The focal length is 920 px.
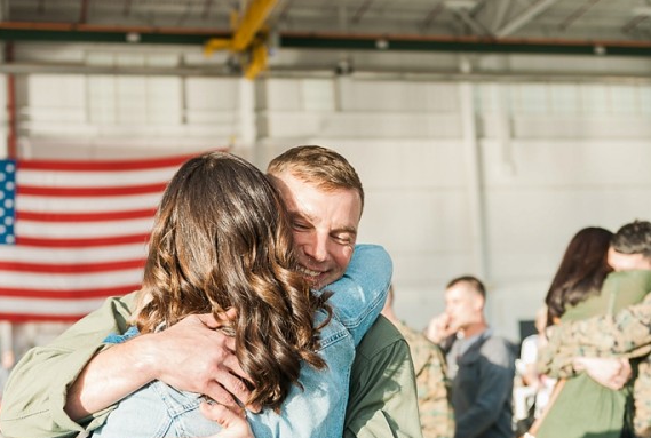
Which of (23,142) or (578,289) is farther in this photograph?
(23,142)

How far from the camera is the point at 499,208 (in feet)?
51.2

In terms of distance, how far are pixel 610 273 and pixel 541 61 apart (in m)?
13.4

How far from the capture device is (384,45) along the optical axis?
12.5 m

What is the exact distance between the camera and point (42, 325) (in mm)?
14544

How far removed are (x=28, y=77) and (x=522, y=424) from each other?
10.8 metres

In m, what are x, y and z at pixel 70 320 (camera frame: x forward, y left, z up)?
(11.56, 3.22, -1.29)

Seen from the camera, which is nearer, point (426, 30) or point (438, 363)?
point (438, 363)

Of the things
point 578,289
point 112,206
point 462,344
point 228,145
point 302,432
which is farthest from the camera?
point 228,145

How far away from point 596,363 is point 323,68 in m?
11.6

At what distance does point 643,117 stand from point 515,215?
295cm

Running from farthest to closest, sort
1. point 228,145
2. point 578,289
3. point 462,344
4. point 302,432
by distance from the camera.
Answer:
point 228,145
point 462,344
point 578,289
point 302,432

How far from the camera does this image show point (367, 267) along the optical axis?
1676 millimetres

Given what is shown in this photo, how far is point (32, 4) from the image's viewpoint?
558 inches

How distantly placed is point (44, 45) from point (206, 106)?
2.72 meters

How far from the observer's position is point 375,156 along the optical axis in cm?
1530

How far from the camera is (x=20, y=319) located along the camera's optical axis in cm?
1147

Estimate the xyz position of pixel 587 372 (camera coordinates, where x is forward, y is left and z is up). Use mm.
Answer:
(3508, -996, -583)

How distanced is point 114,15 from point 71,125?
191cm

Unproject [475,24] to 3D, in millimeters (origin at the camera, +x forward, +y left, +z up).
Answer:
(15621, -2509, 3254)

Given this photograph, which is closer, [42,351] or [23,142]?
[42,351]

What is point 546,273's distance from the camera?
15884 mm

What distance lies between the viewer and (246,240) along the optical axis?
1380 millimetres
